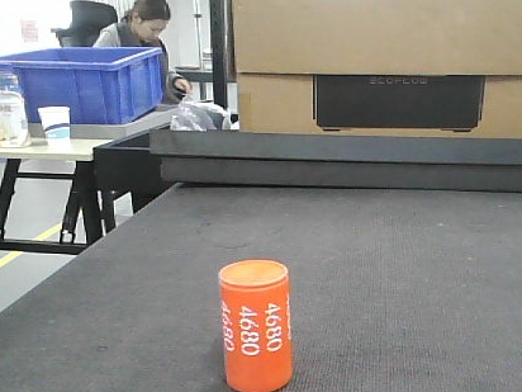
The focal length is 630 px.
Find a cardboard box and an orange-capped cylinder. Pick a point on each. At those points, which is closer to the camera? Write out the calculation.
Cardboard box: pixel (404, 33), depth ≈ 88.0 cm
Orange-capped cylinder: pixel (256, 315), depth ≈ 40.0 cm
Comparison: 40.0 < 88.0
Closer: orange-capped cylinder
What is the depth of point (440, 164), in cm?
91.7
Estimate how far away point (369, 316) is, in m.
0.533
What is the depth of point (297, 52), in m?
0.900
